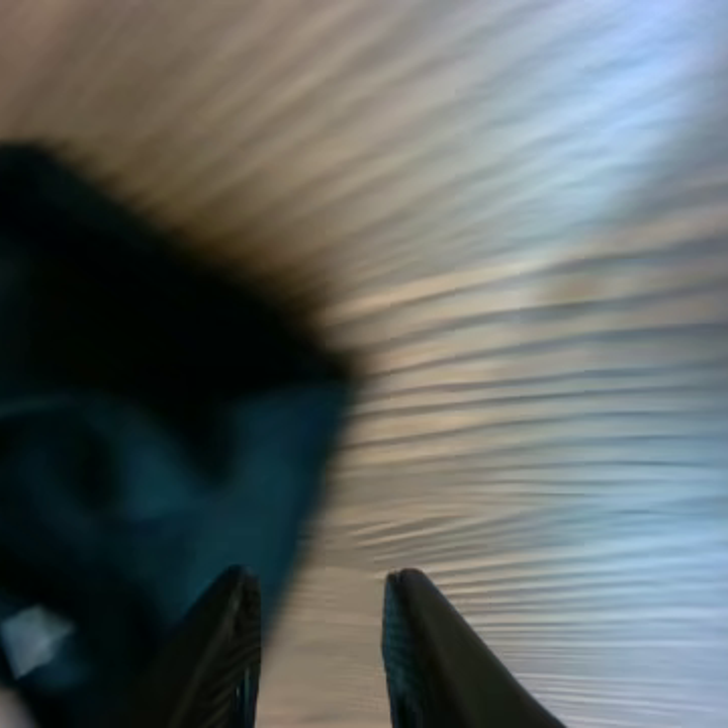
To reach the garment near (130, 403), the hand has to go left.
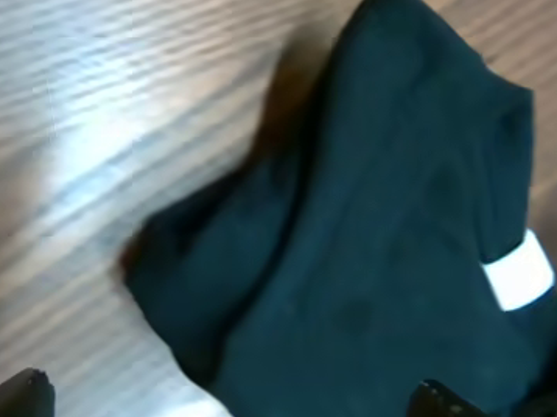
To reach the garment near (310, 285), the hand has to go right.
